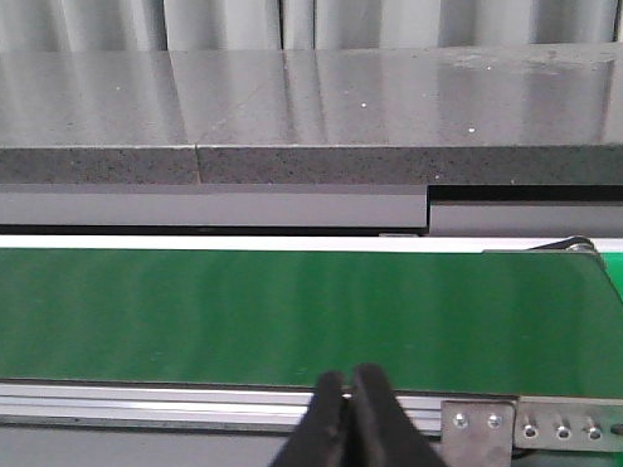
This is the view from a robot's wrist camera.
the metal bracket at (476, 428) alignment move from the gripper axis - right 5.8 centimeters, down 11.2 centimeters
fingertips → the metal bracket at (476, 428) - 19.4 centimeters
